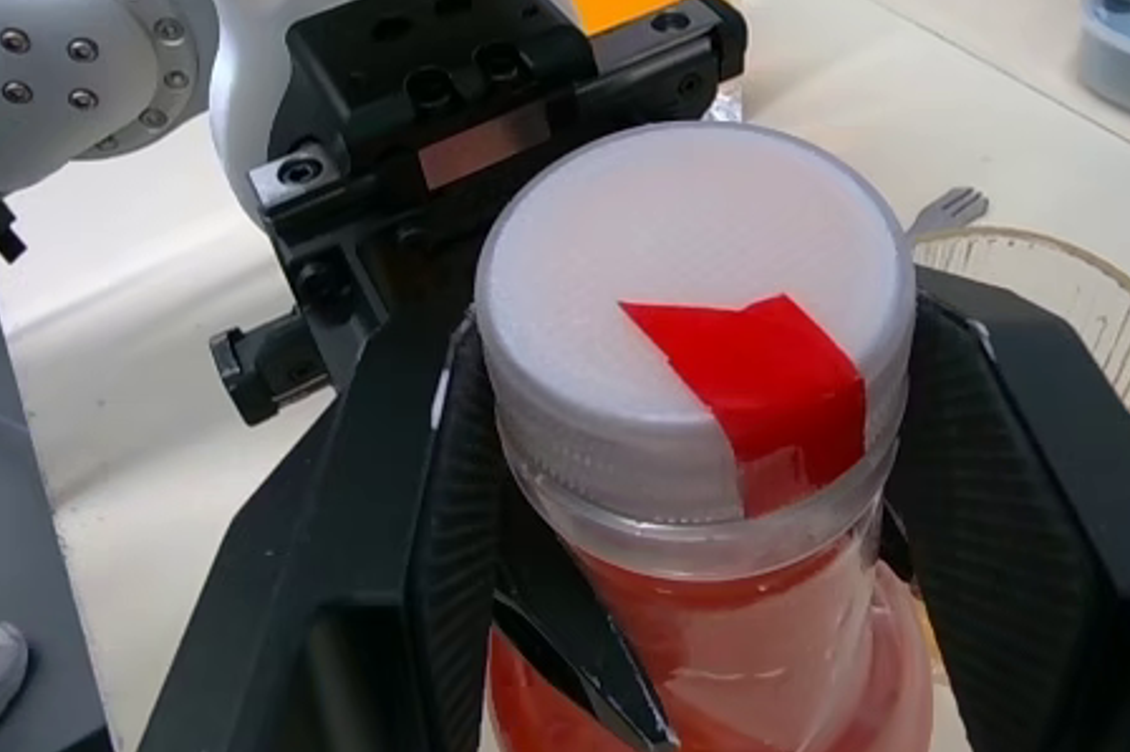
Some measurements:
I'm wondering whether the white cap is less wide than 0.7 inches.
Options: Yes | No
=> No
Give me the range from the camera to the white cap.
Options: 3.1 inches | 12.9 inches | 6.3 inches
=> 3.1 inches
